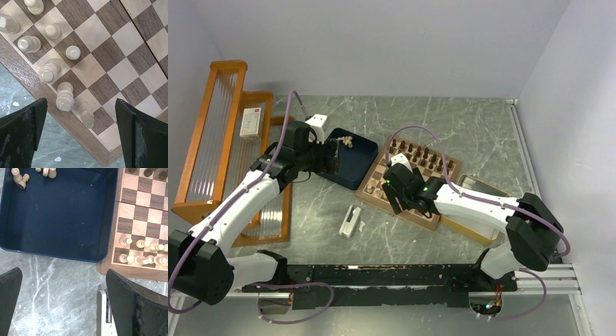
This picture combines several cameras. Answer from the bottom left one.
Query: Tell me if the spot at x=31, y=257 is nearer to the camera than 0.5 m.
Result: Yes
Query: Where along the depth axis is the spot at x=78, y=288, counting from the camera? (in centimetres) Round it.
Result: About 31 cm
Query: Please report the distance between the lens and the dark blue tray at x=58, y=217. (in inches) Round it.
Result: About 12 in
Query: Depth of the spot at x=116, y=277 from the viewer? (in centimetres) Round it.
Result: About 12 cm
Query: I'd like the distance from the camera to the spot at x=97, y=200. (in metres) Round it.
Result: About 0.32 m
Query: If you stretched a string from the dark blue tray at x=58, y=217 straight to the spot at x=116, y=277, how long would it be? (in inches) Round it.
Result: About 8 in
